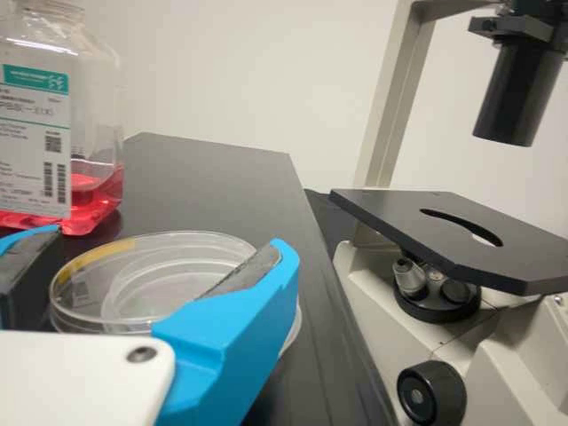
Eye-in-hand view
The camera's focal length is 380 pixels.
Compute the norm of the vector from the microscope at (444,240) to the spot at pixel (431,356). In centimeters, please.
About 9.7 cm.

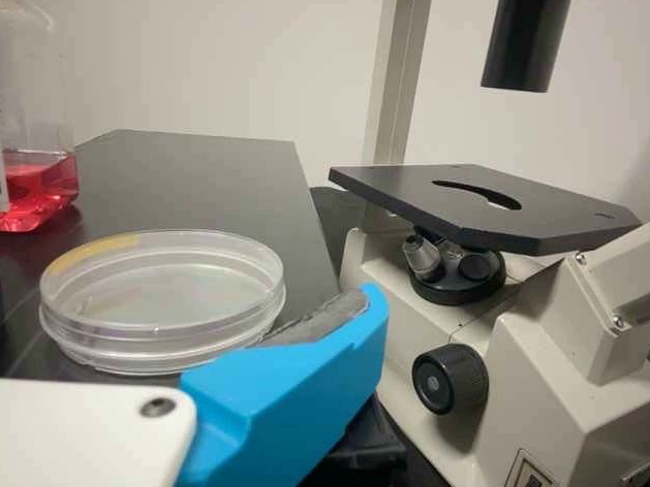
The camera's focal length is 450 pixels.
Compute the norm of the vector from the petri dish at (163,290) to the spot at pixel (255,125). In centimeters, please.
About 88.1 cm.

